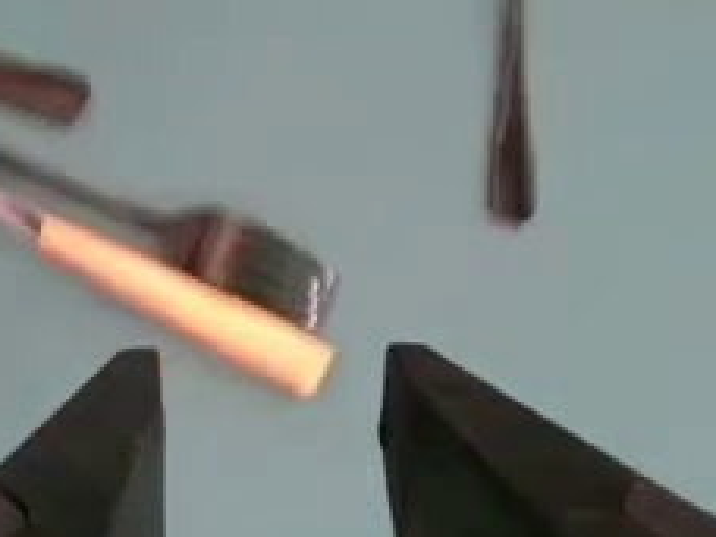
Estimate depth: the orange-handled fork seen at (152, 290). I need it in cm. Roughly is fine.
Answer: Approx. 34 centimeters.
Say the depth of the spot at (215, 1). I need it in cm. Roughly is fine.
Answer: Approx. 37 centimeters.
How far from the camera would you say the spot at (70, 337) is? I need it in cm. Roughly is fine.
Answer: Approx. 34 centimeters.
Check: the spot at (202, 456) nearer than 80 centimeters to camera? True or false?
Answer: True.
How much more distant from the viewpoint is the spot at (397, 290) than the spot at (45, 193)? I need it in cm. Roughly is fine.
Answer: Approx. 5 centimeters.
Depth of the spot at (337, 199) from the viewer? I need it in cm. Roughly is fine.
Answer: Approx. 39 centimeters.
